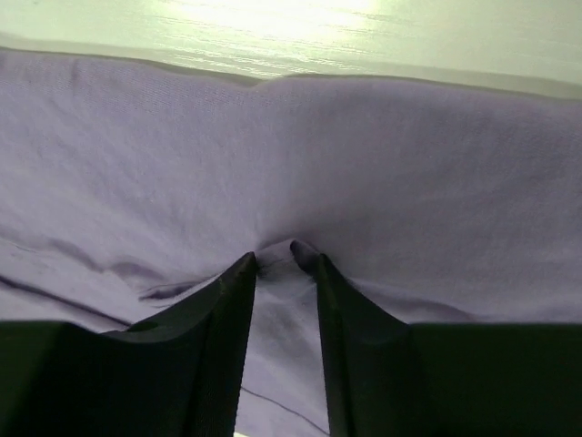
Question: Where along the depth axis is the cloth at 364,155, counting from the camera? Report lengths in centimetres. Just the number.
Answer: 11.6

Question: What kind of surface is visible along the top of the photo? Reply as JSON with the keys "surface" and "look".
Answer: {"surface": "flat tabletop or similar", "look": "pale and shiny"}

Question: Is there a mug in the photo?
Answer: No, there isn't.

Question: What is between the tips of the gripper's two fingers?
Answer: A pinched fold of fabric

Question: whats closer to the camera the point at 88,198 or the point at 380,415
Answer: point at 380,415

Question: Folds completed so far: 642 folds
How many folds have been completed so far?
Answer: So far, 642 folds have been completed.

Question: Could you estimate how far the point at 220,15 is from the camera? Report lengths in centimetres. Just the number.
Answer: 11.1

